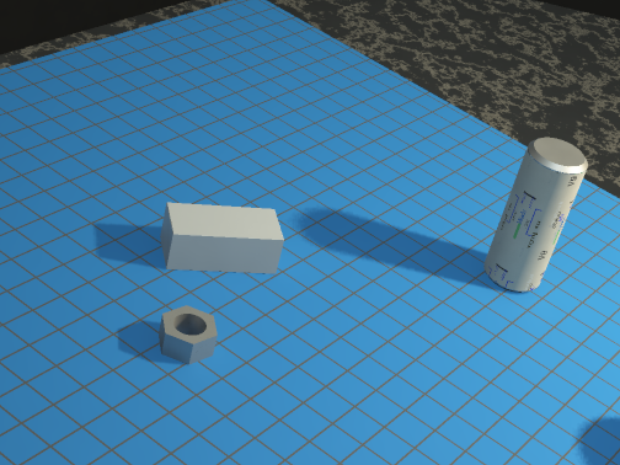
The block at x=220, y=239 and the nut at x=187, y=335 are 4.4 inches apart.
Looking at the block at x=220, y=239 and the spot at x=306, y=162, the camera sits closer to the block at x=220, y=239.
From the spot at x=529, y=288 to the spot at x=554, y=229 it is 2.5 inches.
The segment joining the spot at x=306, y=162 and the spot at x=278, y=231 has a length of 7.2 inches.
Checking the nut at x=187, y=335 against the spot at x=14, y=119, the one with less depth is the nut at x=187, y=335.
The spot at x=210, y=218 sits 39.4 inches from the camera.
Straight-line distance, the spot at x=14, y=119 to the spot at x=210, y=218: 9.4 inches.
